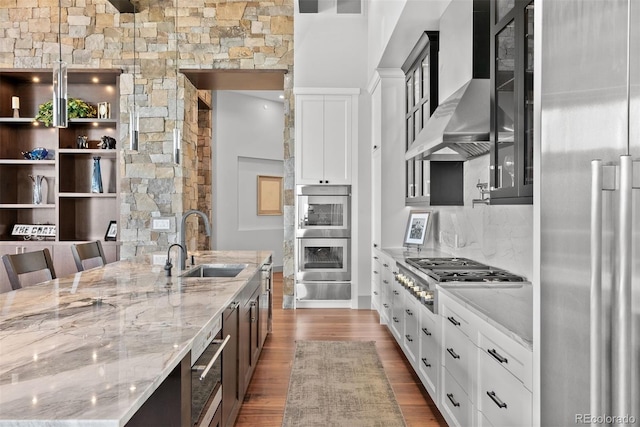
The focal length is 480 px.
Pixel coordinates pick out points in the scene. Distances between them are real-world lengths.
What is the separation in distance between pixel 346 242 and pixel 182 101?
9.17ft

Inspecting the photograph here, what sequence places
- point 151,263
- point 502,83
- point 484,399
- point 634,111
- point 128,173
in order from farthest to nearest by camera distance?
point 128,173 → point 151,263 → point 502,83 → point 484,399 → point 634,111

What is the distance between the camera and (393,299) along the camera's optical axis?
4367mm

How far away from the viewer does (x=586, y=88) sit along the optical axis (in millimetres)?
1162

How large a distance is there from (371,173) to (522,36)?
3958 mm

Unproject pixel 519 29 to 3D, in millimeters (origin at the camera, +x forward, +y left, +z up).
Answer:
(2277, -955, 881)

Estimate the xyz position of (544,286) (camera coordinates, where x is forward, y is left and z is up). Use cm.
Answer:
(136, -64, -21)

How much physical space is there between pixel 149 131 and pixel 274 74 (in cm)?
180

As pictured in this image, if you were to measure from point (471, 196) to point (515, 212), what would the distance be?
0.90 m

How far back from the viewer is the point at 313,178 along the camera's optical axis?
611cm

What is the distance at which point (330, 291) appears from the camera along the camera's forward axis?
6.14 meters

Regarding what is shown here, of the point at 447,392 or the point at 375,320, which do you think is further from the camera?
the point at 375,320

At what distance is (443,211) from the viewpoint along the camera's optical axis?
4766 mm

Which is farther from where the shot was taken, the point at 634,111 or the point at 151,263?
the point at 151,263

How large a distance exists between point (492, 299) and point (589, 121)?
1382 mm

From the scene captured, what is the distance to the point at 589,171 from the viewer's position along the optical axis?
114 cm

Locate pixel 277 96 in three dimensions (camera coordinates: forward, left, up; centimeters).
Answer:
(970, 87, 239)

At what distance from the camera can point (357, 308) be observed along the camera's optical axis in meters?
6.11

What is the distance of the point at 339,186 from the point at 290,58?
70.5 inches

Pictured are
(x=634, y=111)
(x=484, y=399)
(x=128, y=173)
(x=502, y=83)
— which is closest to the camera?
(x=634, y=111)

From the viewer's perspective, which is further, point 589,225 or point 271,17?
point 271,17

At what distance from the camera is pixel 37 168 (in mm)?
6426

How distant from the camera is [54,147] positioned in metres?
6.44
